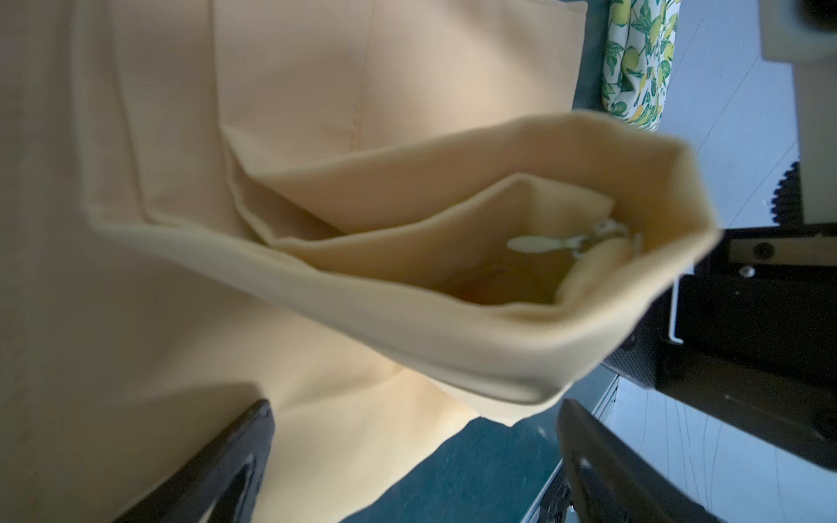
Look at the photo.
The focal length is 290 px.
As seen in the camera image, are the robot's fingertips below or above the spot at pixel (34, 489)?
above

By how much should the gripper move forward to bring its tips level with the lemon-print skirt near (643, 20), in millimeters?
249

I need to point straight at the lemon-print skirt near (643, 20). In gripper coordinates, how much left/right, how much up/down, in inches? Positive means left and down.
(-8.1, -5.6)

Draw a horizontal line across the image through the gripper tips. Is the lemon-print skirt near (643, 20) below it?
no

